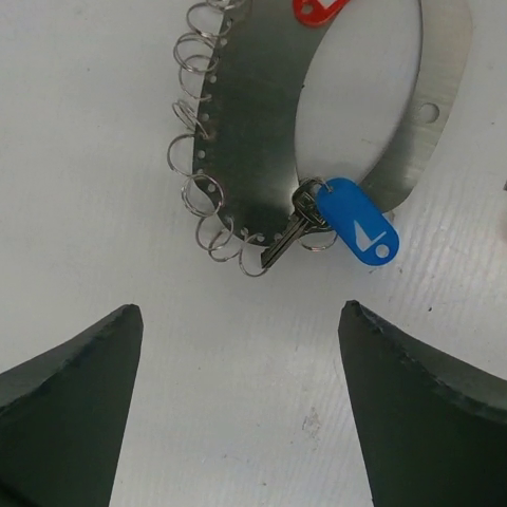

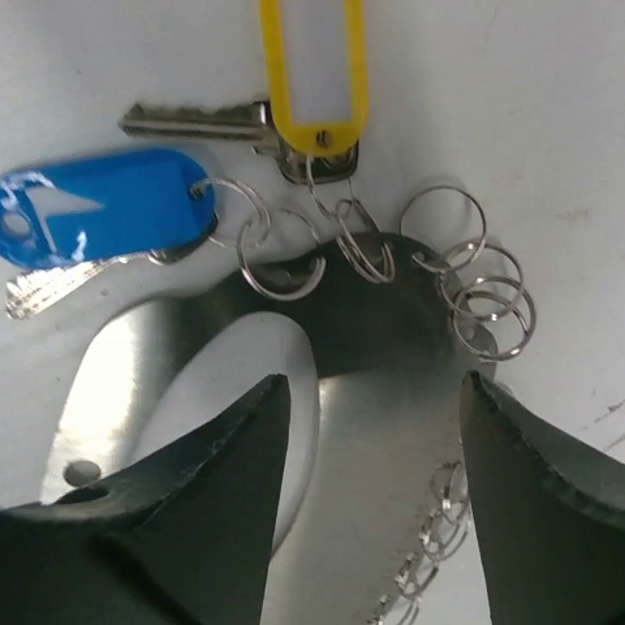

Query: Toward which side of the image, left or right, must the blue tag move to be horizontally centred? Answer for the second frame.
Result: right
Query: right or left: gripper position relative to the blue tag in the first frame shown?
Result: left
